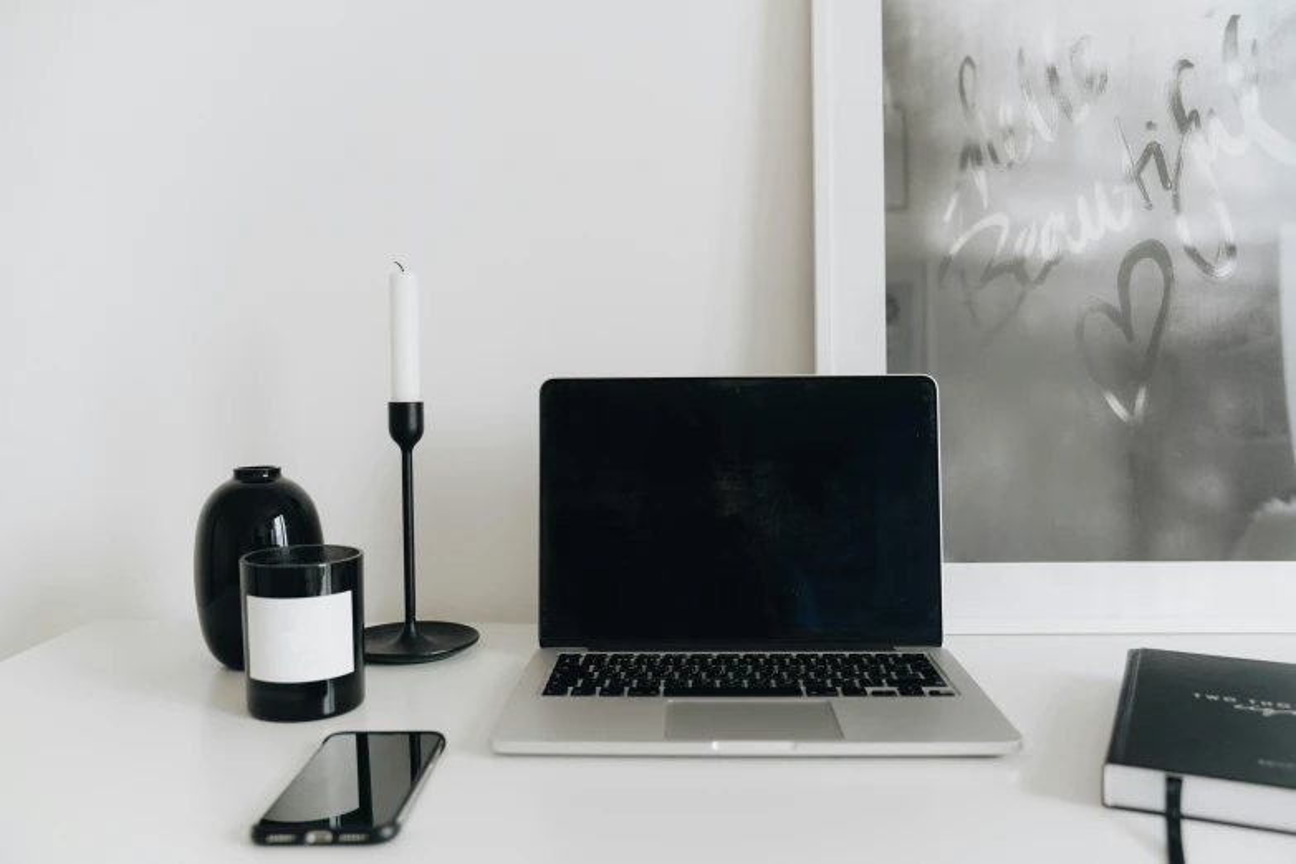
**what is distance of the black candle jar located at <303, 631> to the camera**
865 millimeters

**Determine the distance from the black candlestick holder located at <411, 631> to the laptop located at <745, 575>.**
261 millimeters

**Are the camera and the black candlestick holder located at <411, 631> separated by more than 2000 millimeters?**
no

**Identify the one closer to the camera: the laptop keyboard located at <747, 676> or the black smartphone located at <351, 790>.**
the black smartphone

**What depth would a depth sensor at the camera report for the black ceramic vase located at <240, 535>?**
970 millimeters

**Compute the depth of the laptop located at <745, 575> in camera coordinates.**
988 millimeters

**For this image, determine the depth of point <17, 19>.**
1137 millimeters

